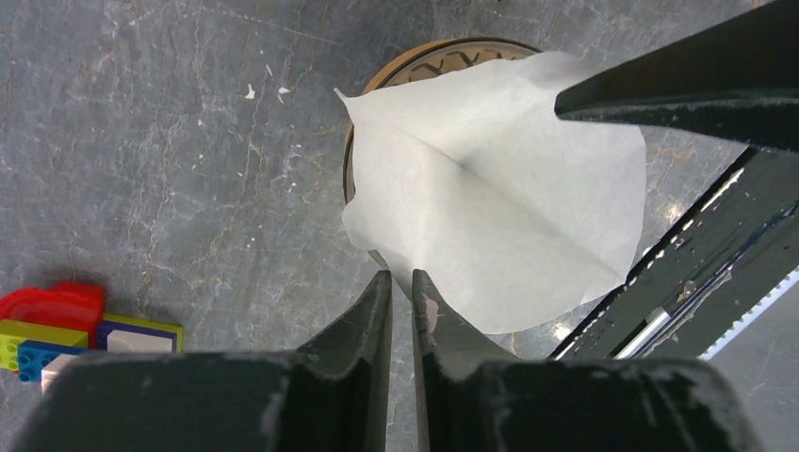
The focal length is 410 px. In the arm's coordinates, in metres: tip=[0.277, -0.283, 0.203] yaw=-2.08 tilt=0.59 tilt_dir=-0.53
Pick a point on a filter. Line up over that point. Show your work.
Filter: at (489, 188)
Going straight down, the gripper lands at: (398, 183)
Gap right in the picture: about 0.039 m
Gap up in the picture: about 0.026 m
Picture right, in the arm's axes = (cos(yaw), sin(yaw)) = (cos(-2.08), sin(-2.08)) = (-0.487, -0.873)
Picture up, in the arm's axes = (-sin(yaw), cos(yaw)) = (0.873, -0.487)
Move = gap right * picture right + gap up * picture up = 0.039 * (-0.487, -0.873) + 0.026 * (0.873, -0.487) = (0.004, -0.047) m
Goal = tip + move = (0.277, -0.283) + (0.004, -0.047) = (0.281, -0.330) m
Distance to move = sqrt(0.004^2 + (-0.047)^2) = 0.047 m
Lined up before the move (within 0.02 m)? 0.047 >= 0.02, so no
